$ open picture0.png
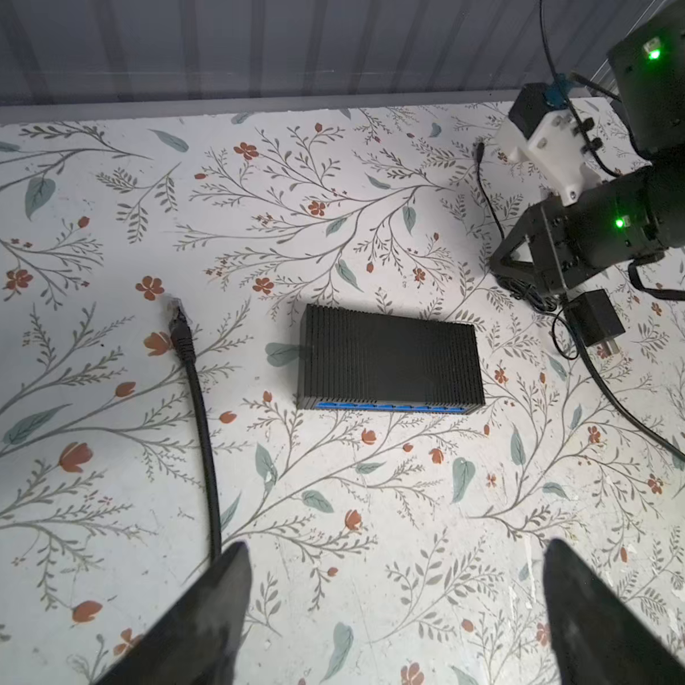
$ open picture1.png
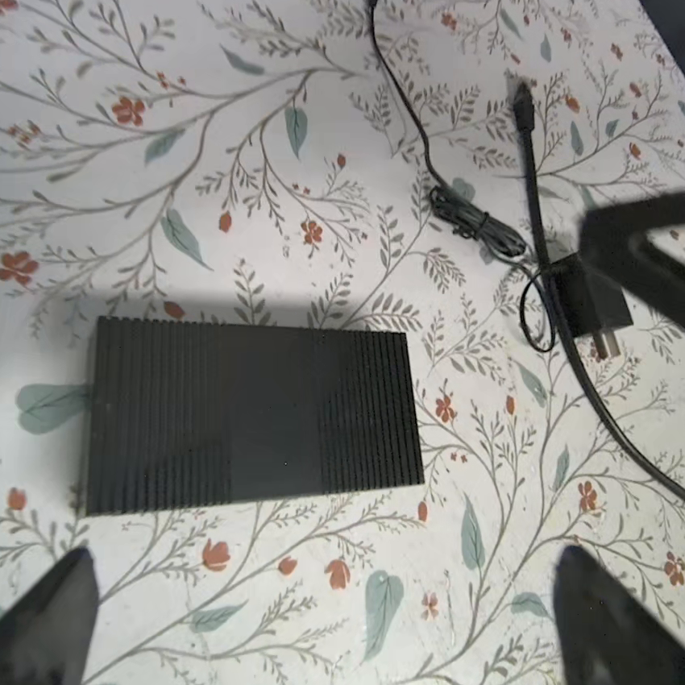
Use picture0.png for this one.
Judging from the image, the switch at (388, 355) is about 14.4 cm long.
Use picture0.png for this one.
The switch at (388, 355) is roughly 6.9 cm across.
